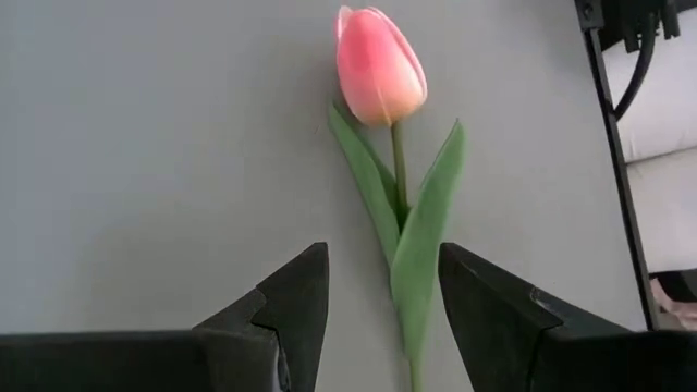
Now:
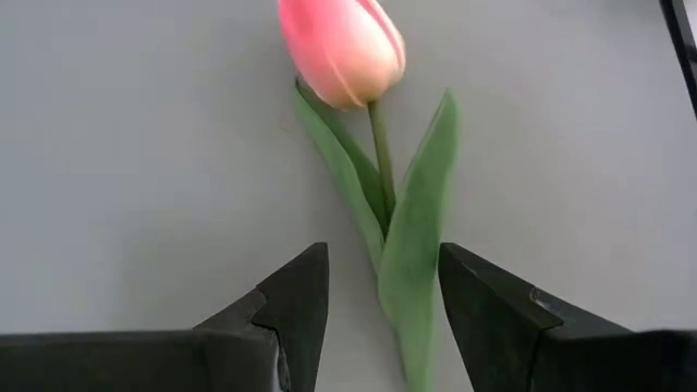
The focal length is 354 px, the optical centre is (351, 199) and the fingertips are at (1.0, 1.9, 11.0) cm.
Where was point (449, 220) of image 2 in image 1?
[449, 224]
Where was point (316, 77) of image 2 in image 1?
[359, 101]
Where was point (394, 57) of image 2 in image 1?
[420, 91]
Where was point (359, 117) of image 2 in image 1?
[381, 132]
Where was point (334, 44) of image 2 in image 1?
[385, 79]
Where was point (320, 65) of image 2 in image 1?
[370, 93]
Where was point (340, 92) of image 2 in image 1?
[381, 114]
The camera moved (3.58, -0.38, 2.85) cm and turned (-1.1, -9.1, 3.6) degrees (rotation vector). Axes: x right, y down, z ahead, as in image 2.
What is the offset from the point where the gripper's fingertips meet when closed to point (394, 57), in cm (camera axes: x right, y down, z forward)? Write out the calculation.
Same point in image 1: (420, 91)
Lens distortion: small
With the camera's turn undone = (420, 91) rotated by (1.1, 9.1, -3.6) degrees = (474, 72)
Shift in x = 474 - 394 = 80 px
Pixels from centre = 474 - 351 = 123 px
Depth = (focal length · move right - pixels from centre · move ahead) / shift = (354 · 3.58 - 123 · 2.85) / 80 = (1267.32 - 350.55) / 80 = 916.77 / 80 = 11.5 cm
Right of the camera = (x - centre x) · depth / focal length = (394 - 351) · 11.5 / 354 = 1.4 cm
Down from the camera = (y - centre y) · depth / focal length = (57 - 199) · 11.5 / 354 = -4.6 cm
From the fingertips = (right, down, depth) - fingertips = (1.4, -4.6, 11.5) - (1.0, 1.9, 11.0) = (0.4, -6.5, 0.5) cm
Between the fingers? no
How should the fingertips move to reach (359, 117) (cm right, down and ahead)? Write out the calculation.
Same point in image 1: (381, 132)
Lens distortion: small
With the camera's turn undone = (381, 132) rotated by (1.1, 9.1, -3.6) degrees = (434, 119)
Shift in x = 434 - 359 = 75 px
Pixels from centre = 434 - 351 = 83 px
Depth = (focal length · move right - pixels from centre · move ahead) / shift = (354 · 3.58 - 83 · 2.85) / 75 = (1267.32 - 236.55) / 75 = 1030.77 / 75 = 13.7 cm
Right of the camera = (x - centre x) · depth / focal length = (359 - 351) · 13.7 / 354 = 0.3 cm
Down from the camera = (y - centre y) · depth / focal length = (117 - 199) · 13.7 / 354 = -3.2 cm
From the fingertips = (right, down, depth) - fingertips = (0.3, -3.2, 13.7) - (1.0, 1.9, 11.0) = (-0.7, -5.1, 2.7) cm
Between the fingers? no
